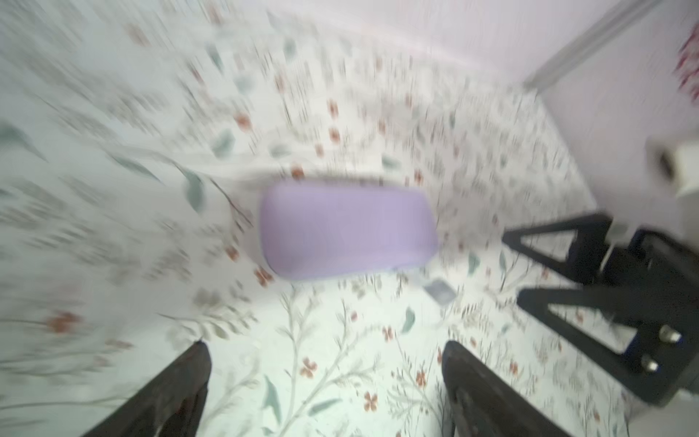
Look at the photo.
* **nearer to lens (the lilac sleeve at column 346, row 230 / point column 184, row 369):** Point column 184, row 369.
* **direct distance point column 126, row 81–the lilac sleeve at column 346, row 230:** 0.228 metres.
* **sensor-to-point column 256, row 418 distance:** 0.168 metres.
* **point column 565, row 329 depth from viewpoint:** 0.150 metres.
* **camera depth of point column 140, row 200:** 0.188 metres.
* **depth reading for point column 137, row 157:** 0.197 metres.
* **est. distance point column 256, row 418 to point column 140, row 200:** 0.171 metres.
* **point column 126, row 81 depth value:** 0.214 metres.
